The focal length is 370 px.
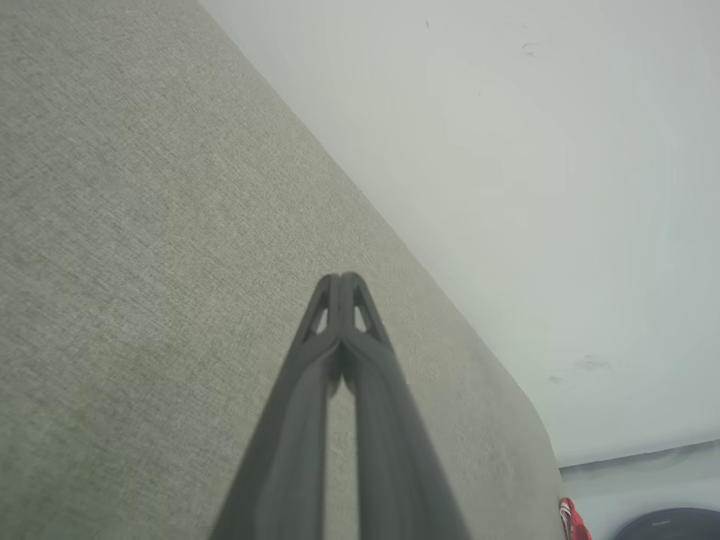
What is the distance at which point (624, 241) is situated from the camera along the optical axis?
0.67 meters

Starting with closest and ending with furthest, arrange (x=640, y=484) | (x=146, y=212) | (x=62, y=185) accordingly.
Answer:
(x=62, y=185) → (x=146, y=212) → (x=640, y=484)

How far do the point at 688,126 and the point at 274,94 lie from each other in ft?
1.99

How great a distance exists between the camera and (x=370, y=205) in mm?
451

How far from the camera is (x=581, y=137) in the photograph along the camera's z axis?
0.56 meters

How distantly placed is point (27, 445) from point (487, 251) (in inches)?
27.32

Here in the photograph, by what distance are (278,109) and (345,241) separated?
0.517ft

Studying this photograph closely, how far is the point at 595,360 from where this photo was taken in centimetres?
86.7

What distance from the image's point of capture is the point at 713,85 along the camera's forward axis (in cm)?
49.6

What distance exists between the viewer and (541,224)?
66.2 cm

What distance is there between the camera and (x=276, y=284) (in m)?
0.24

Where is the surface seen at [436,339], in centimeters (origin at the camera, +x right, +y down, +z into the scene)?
(8.3, 7.5, 40.8)

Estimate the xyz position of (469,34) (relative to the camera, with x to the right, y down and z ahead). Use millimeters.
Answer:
(150, -322, 490)

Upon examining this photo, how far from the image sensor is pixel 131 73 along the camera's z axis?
0.721ft

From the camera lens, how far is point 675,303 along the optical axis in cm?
74.4

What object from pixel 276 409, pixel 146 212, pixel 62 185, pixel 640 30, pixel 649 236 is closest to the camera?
pixel 276 409

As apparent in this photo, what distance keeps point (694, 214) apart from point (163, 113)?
0.81m

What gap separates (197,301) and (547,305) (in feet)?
2.50

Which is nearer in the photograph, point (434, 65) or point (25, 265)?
point (25, 265)

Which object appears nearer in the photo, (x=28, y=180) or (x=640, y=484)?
(x=28, y=180)

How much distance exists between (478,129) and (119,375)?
0.57 m

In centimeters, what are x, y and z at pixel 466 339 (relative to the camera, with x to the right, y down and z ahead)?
(14.0, 9.1, 49.1)

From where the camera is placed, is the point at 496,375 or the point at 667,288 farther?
the point at 667,288
